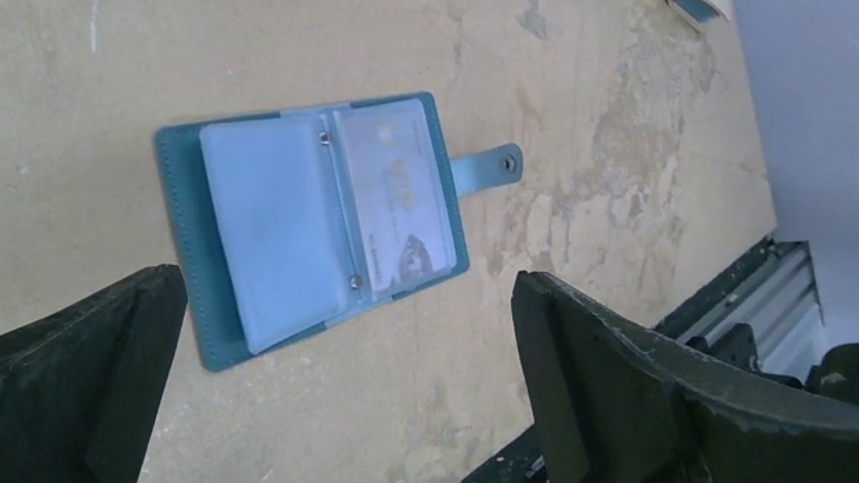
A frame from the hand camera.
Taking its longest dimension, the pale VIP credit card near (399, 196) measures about 9.5 cm.
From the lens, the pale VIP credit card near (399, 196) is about 30.8 cm away.
